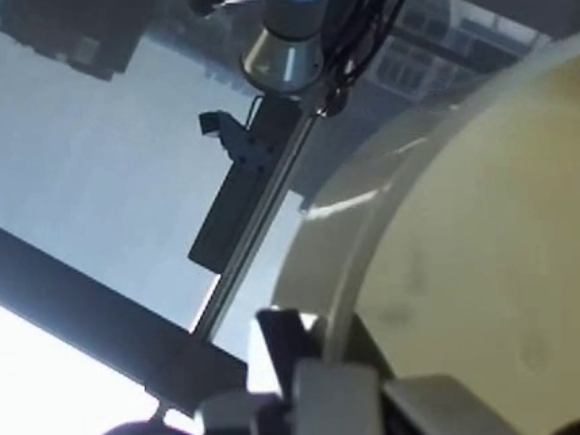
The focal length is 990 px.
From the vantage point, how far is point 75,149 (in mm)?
3848

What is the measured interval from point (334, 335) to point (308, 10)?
1457 mm

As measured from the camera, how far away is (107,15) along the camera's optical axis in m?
3.822

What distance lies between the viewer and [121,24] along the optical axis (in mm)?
3819

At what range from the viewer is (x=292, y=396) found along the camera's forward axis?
0.442 ft

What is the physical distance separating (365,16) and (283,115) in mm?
293

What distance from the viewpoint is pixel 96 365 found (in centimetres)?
356.7

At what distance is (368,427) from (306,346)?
32mm

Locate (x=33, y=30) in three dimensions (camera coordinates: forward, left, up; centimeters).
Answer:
(385.0, 101.8, 74.7)

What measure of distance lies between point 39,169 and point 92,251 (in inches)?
15.53

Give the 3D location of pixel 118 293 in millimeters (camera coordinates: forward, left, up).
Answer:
(3827, 672, -299)

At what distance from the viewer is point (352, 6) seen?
170.1 centimetres

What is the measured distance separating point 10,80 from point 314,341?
154.24 inches

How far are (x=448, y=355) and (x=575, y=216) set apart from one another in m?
0.038

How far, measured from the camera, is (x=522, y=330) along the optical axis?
8.45 inches

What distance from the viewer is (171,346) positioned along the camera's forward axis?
370.7 cm

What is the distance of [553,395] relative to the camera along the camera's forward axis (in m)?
0.219

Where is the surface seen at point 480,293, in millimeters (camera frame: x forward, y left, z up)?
(208, -38, -16)
